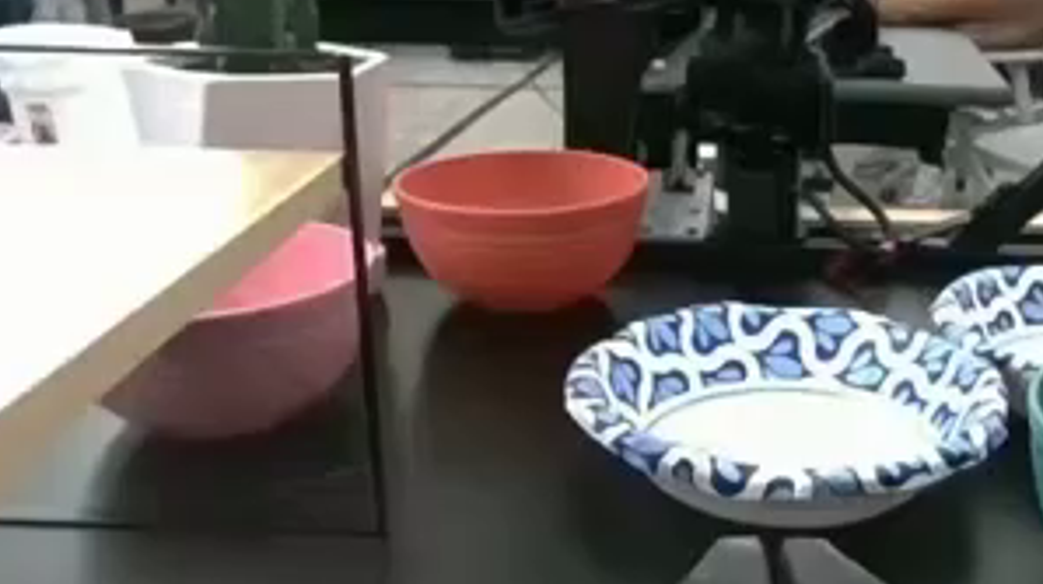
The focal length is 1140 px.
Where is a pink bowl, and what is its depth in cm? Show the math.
Location: (260, 354)
Opposite edges: (167, 436), (351, 279)
Size in the image = √((351 − 167)² + (436 − 279)²) = 242 px
Physical size ≈ 10.9 cm
Distance from the camera = focal length × physical size / size in the image = 1140 × 10.9 / 242 = 51.3 cm
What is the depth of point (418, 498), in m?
0.475
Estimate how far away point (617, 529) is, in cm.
45.3
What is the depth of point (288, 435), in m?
0.522
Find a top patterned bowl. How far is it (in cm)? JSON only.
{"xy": [796, 414], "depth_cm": 53.6}
